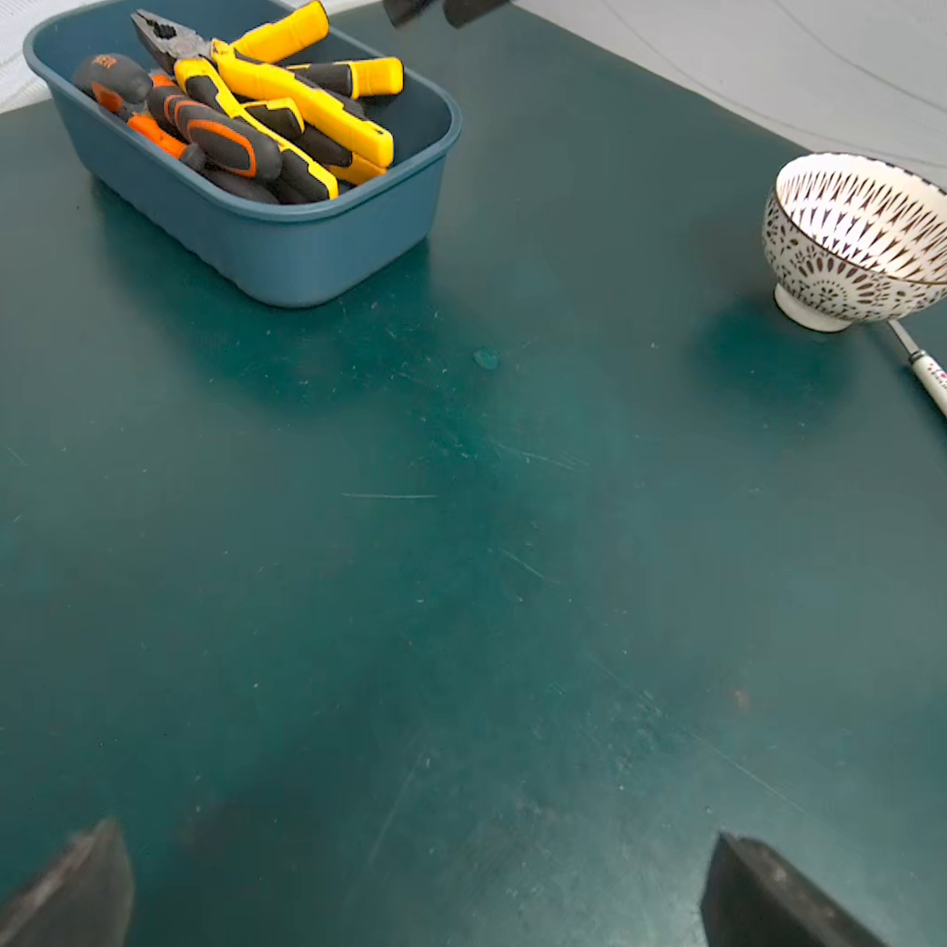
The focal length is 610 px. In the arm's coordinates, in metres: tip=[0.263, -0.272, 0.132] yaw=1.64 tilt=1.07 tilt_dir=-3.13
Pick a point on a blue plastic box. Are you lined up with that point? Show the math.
Blue plastic box: pixel (292, 254)
Spot straight below the gripper: (382, 924)
Error right in the image ≈ -0.054 m
Error up in the image ≈ 0.267 m
Image right, in the arm's axes = (cos(yaw), sin(yaw)) = (cos(1.64), sin(1.64)) = (-0.069, 0.998)
Image up, in the arm's axes = (-sin(yaw), cos(yaw)) = (-0.998, -0.069)
Move = error right × image right + error up × image up = -0.054 × (-0.069, 0.998) + 0.267 × (-0.998, -0.069) = (-0.263, -0.072) m
Goal = tip + move = (0.263, -0.272) + (-0.263, -0.072) = (0.000, -0.344) m
Length of the move = √((-0.263)² + (-0.072)²) = 0.273 m
Lined up (within 0.02 m)? 0.273 ≥ 0.02, so no
